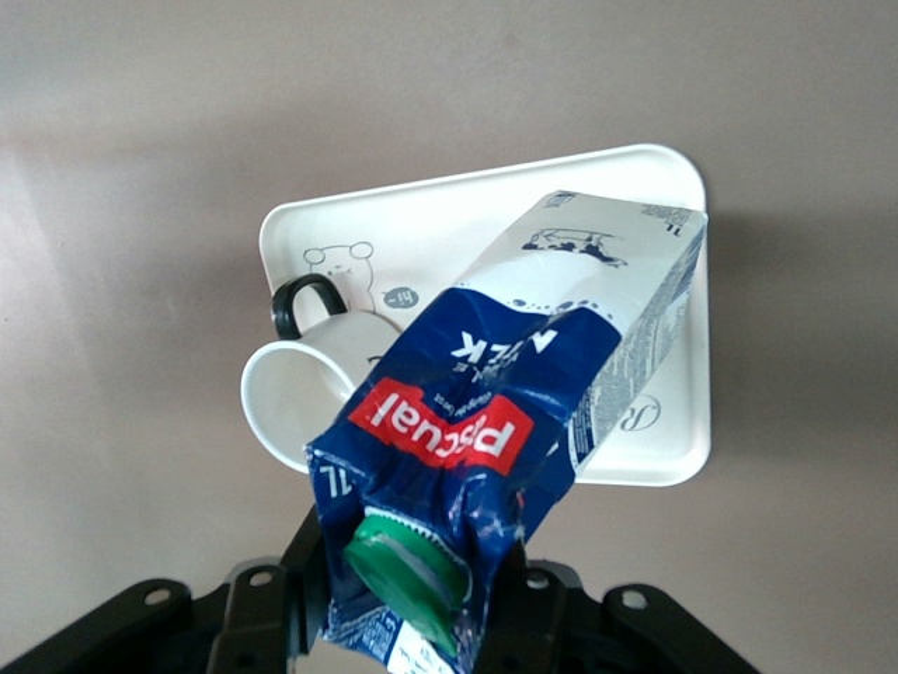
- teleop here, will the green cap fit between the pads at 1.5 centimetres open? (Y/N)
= N
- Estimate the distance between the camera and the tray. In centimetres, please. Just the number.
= 38.5
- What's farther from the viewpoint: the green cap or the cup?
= cup
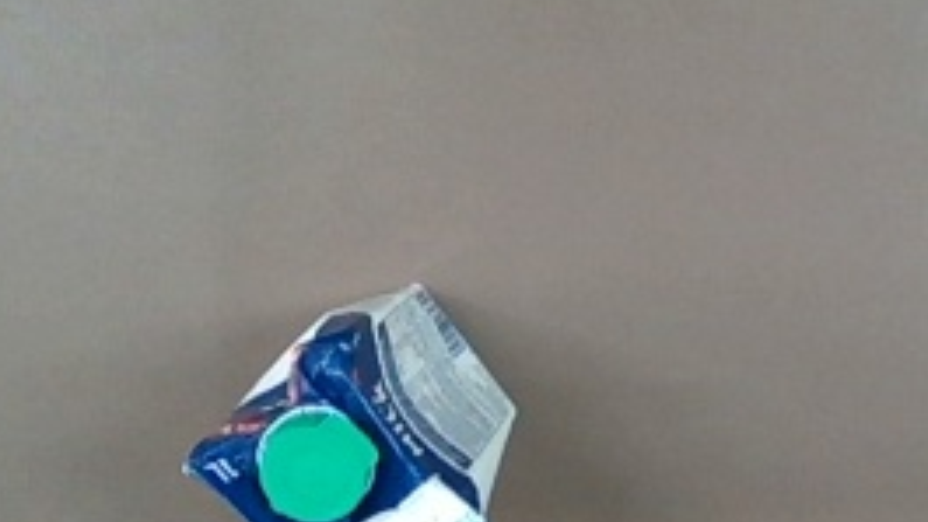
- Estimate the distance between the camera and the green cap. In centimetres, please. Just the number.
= 38.3
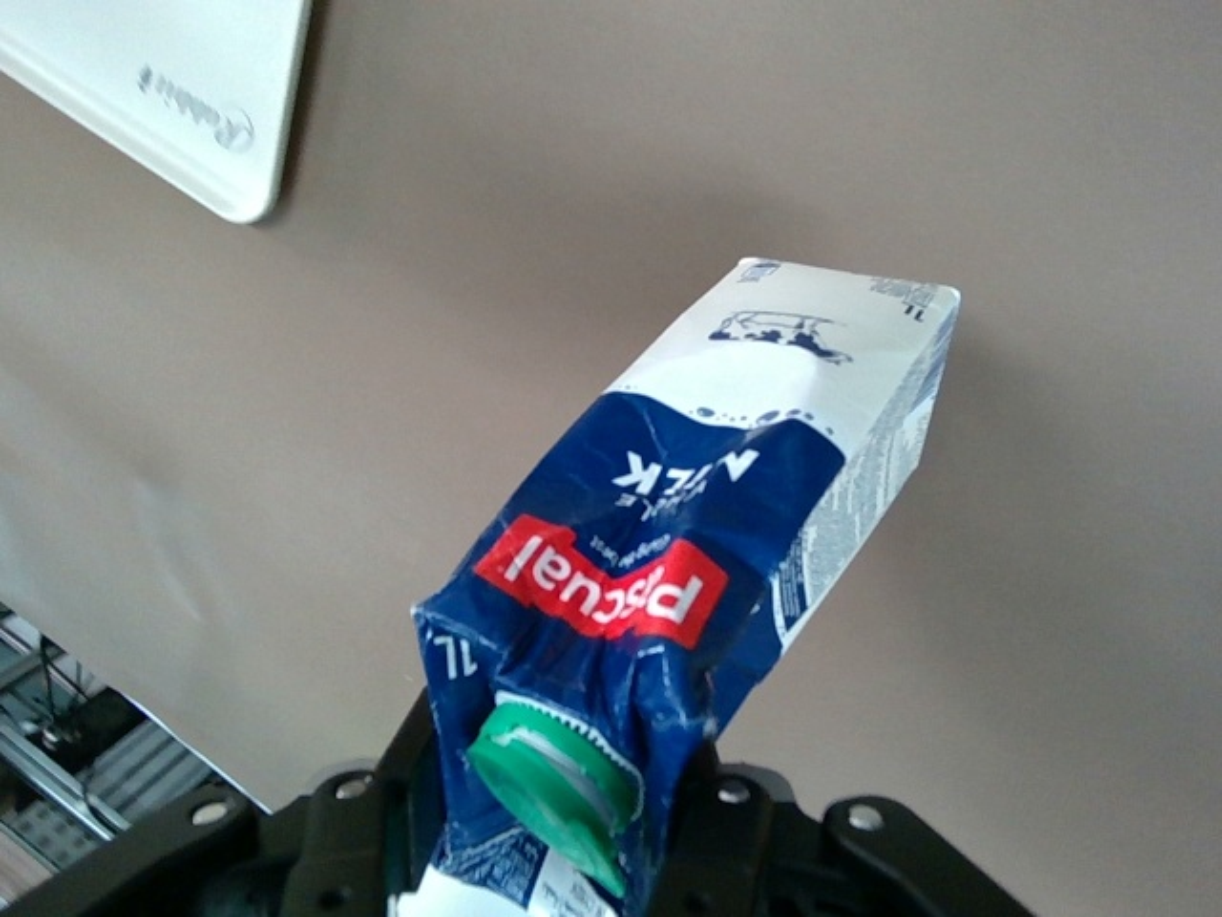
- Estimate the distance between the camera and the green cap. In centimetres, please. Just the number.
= 11.8
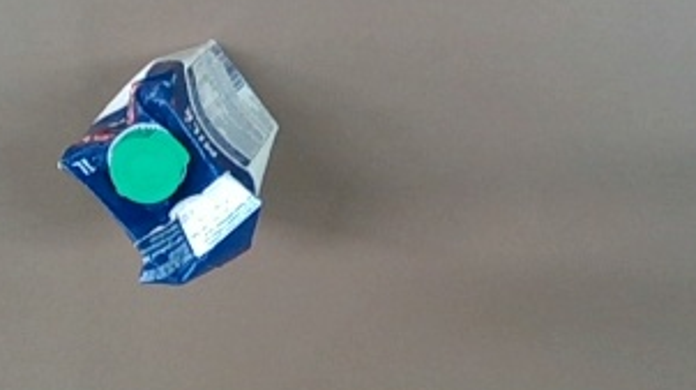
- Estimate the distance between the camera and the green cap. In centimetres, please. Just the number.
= 37.4
